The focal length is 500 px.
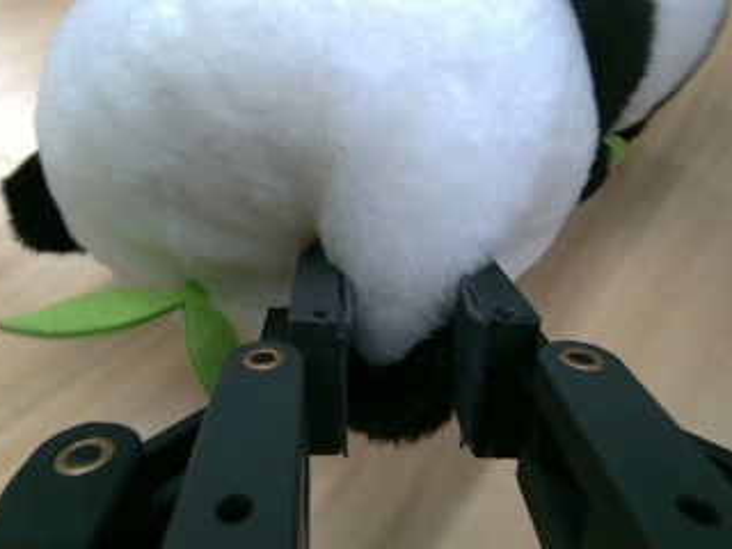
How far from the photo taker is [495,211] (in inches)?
3.86

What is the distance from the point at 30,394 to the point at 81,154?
0.300 feet

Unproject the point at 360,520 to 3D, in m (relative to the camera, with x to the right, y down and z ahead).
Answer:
(-0.002, 0.067, 0.135)

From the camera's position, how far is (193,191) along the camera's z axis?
0.10 metres

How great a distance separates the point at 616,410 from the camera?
0.205ft

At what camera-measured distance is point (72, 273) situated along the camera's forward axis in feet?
0.57

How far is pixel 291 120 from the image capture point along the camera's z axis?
0.10m

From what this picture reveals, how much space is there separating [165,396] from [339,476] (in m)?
0.06

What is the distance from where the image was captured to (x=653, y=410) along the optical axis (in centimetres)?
6.3

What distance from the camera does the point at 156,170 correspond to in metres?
0.09

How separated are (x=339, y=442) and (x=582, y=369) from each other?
1.56 inches

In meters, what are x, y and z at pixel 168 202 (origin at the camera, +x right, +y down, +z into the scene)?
(-0.040, -0.015, 0.099)

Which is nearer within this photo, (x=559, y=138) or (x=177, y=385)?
(x=559, y=138)

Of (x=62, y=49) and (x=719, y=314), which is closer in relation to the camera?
(x=62, y=49)

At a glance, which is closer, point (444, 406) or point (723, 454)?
point (723, 454)

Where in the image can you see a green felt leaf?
[106,312]

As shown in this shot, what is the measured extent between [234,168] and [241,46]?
0.080ft

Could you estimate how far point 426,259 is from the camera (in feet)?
0.29
